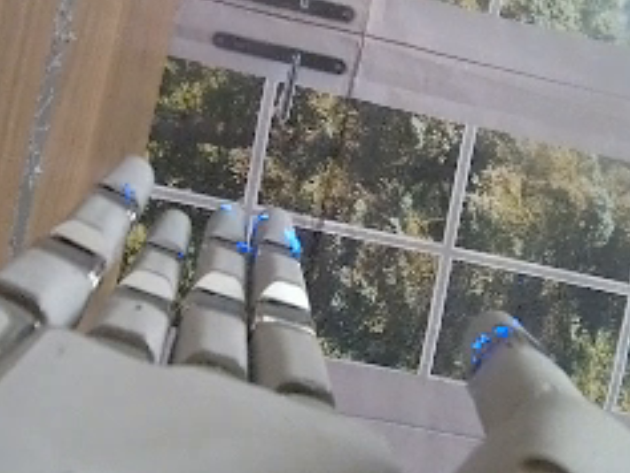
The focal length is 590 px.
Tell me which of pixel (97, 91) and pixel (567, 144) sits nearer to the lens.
Pixel (97, 91)

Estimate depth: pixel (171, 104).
Approximately 54.9 cm

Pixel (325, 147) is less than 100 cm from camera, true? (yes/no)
Yes

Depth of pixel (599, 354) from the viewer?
Approximately 61.1 cm

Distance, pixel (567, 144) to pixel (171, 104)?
Approximately 38.6 cm

